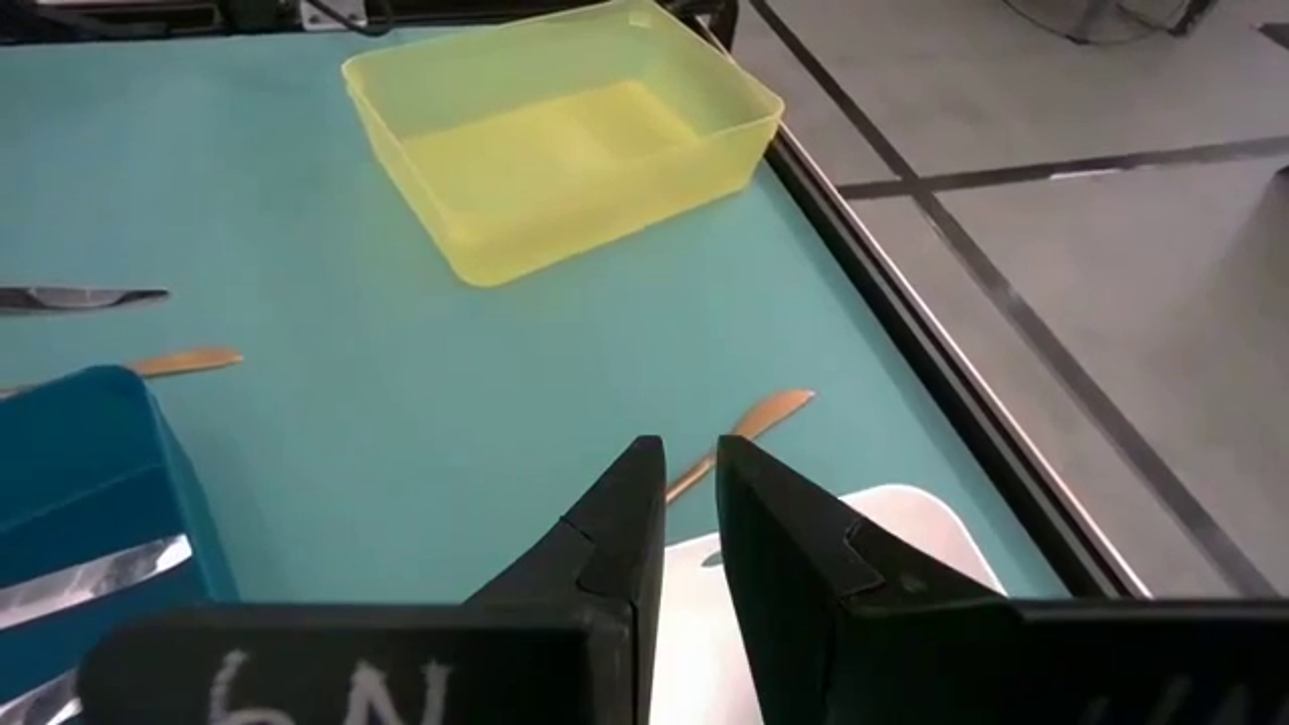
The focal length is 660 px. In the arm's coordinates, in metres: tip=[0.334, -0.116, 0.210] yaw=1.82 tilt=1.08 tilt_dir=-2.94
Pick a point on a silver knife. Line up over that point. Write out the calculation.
Silver knife: pixel (65, 303)
Where the gripper would land: below the picture
Error right in the picture ≈ -0.327 m
Error up in the picture ≈ 0.211 m
Picture right, in the arm's axes = (cos(yaw), sin(yaw)) = (cos(1.82), sin(1.82)) = (-0.247, 0.969)
Picture up, in the arm's axes = (-sin(yaw), cos(yaw)) = (-0.969, -0.247)
Move = error right × picture right + error up × picture up = -0.327 × (-0.247, 0.969) + 0.211 × (-0.969, -0.247) = (-0.124, -0.369) m
Target = tip + move = (0.334, -0.116) + (-0.124, -0.369) = (0.210, -0.485) m
Distance to move = √((-0.124)² + (-0.369)²) = 0.389 m
Lined up before the move (within 0.02 m)? 0.389 ≥ 0.02, so no
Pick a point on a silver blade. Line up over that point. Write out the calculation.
Silver blade: pixel (61, 591)
Where the gripper would land: below the picture
Error right in the picture ≈ -0.244 m
Error up in the picture ≈ 0.051 m
Picture right, in the arm's axes = (cos(yaw), sin(yaw)) = (cos(1.82), sin(1.82)) = (-0.247, 0.969)
Picture up, in the arm's axes = (-sin(yaw), cos(yaw)) = (-0.969, -0.247)
Move = error right × picture right + error up × picture up = -0.244 × (-0.247, 0.969) + 0.051 × (-0.969, -0.247) = (0.011, -0.249) m
Target = tip + move = (0.334, -0.116) + (0.011, -0.249) = (0.345, -0.365) m
Distance to move = √(0.011² + (-0.249)²) = 0.249 m
Lined up before the move (within 0.02 m)? 0.249 ≥ 0.02, so no
